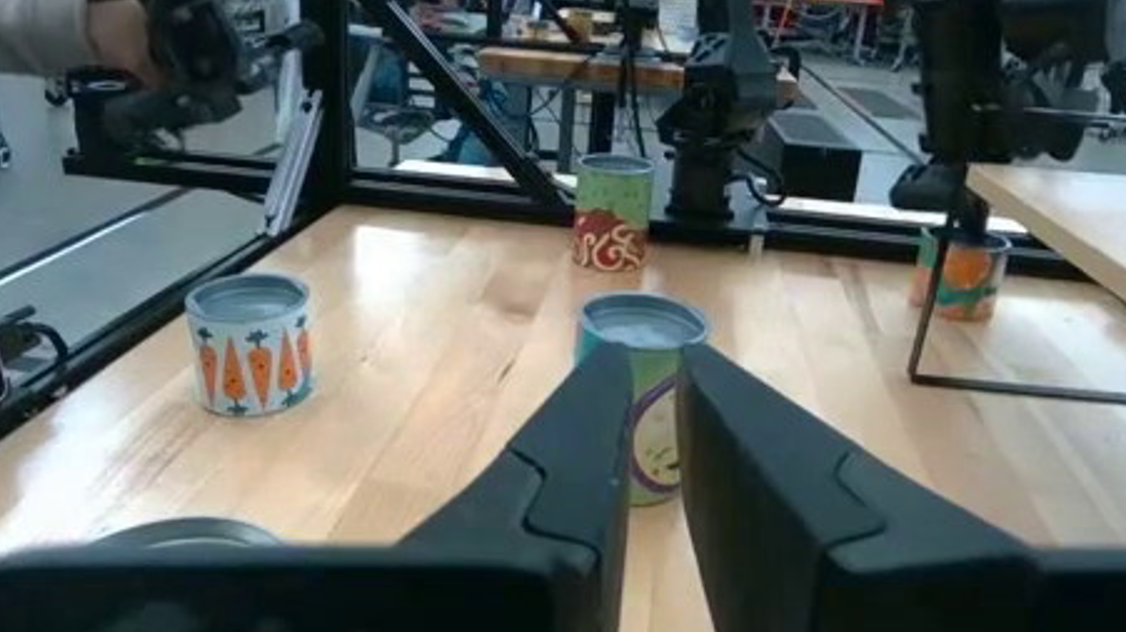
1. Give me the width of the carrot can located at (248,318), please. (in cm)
It measures about 5.7 cm.
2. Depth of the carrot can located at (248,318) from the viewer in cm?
I'd estimate 43.3 cm.
